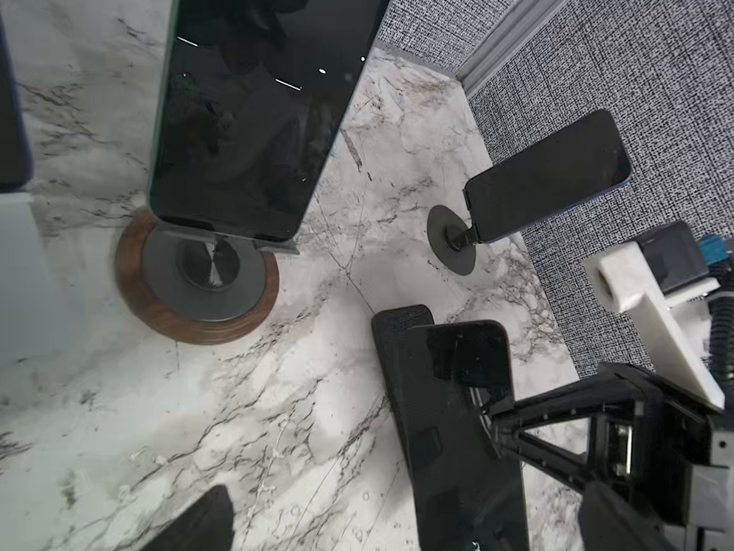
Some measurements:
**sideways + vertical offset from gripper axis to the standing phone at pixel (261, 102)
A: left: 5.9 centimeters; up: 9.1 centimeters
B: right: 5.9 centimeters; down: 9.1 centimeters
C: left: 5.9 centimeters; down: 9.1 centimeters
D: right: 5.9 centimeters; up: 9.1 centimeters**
A: left: 5.9 centimeters; up: 9.1 centimeters

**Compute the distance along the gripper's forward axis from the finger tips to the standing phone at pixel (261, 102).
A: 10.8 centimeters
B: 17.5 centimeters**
A: 10.8 centimeters

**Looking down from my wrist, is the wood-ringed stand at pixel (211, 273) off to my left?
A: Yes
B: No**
A: Yes

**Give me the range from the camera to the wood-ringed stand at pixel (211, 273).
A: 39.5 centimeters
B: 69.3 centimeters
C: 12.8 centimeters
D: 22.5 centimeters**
D: 22.5 centimeters

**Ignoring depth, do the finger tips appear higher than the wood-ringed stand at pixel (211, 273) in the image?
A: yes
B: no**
B: no

